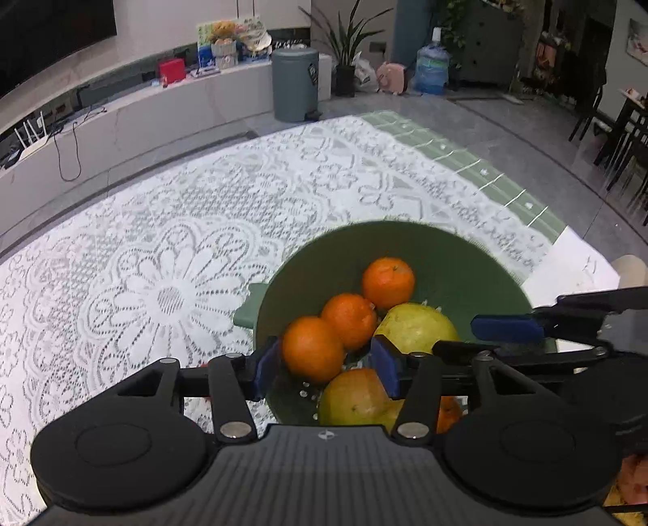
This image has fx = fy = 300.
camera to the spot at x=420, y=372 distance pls 9 cm
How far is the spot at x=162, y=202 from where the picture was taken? 39 cm
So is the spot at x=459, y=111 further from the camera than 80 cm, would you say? yes
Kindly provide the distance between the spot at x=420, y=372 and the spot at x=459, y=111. 233 cm
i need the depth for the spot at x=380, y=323 24 cm
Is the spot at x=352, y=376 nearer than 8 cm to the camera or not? no
